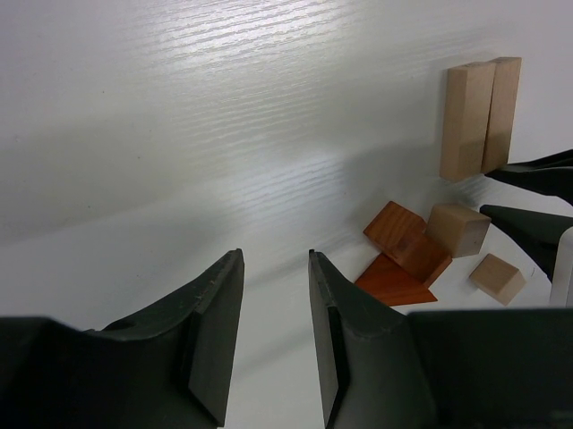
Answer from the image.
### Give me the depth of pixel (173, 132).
16.0 centimeters

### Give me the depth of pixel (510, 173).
24.0 centimeters

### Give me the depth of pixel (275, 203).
20.0 centimeters

